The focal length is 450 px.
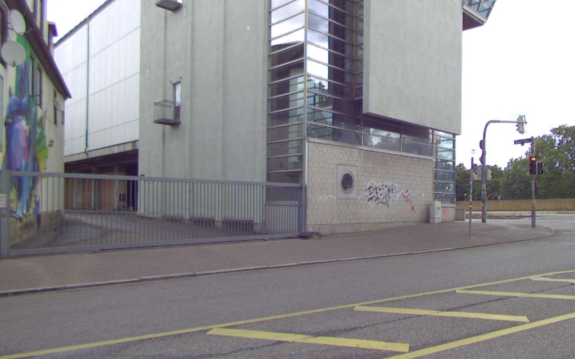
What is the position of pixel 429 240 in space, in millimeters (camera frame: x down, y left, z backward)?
(1972, -4769, -14934)

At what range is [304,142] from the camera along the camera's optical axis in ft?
57.7

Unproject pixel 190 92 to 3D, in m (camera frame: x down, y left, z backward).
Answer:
(-4.29, 4.94, -23.77)

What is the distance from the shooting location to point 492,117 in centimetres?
2688

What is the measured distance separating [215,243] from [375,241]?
5050mm

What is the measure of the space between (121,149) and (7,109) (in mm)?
22476

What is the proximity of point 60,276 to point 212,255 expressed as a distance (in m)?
3.57

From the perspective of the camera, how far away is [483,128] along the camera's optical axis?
2610 centimetres

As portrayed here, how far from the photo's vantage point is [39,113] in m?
18.3

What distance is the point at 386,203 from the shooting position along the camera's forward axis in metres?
21.2

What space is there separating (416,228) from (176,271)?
466 inches

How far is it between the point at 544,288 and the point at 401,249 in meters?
5.99

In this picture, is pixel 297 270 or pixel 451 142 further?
pixel 451 142

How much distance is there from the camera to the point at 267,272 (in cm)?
899

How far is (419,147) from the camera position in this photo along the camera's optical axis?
76.2ft

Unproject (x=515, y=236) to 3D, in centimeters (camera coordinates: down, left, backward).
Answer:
(199, -832, -1607)

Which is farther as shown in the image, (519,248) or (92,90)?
(92,90)

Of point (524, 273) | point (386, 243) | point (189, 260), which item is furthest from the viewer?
point (386, 243)

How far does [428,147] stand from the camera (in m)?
23.8

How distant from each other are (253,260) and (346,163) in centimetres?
963

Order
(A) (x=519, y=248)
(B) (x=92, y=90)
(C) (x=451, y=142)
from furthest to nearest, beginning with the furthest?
(B) (x=92, y=90) → (C) (x=451, y=142) → (A) (x=519, y=248)

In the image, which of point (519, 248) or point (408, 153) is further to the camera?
point (408, 153)

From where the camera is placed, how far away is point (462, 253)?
1142 cm
